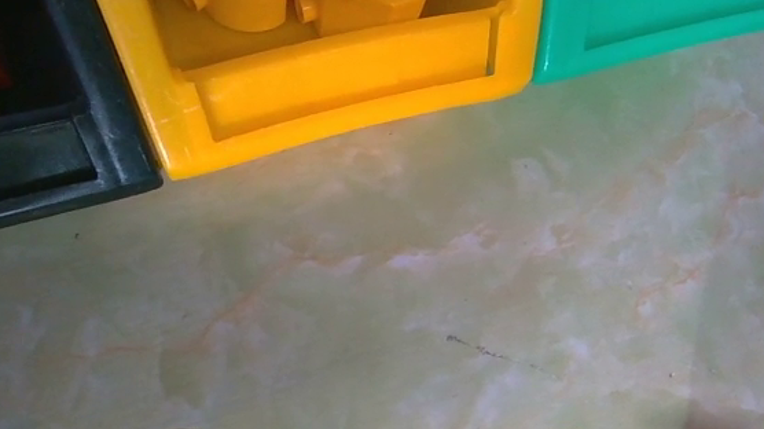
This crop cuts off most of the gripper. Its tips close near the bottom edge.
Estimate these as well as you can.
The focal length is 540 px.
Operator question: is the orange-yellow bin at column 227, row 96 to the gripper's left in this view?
yes
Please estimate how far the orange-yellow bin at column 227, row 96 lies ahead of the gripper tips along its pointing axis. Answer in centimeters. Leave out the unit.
7.8
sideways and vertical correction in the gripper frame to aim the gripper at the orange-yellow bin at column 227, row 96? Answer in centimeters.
left 4.0; up 3.9
